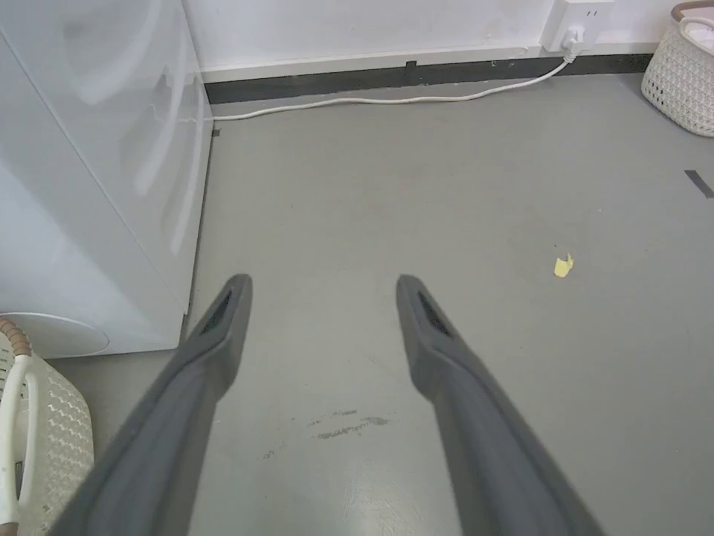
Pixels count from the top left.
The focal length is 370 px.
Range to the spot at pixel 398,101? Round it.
71 cm, roughly.

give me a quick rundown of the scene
Grey floor, mostly clear, with a white appliance-like cabinet on the left and a white wall at the back. A white cord runs along the wall to a socket, and there are white baskets at the lower left and upper right. A small yellow scrap and a few dark marks are on the floor, with the two gripper fingers open in front.

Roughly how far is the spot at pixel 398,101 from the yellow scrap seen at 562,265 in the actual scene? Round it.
Just about 42 cm.

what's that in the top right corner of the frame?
It's a white woven-look basket with holes in its sides and a brownish wrap on the handle, partly cut off by the frame.

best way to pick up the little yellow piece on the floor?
Come straight down with the fingertips just above the floor and close gently, since it looks thin and light.

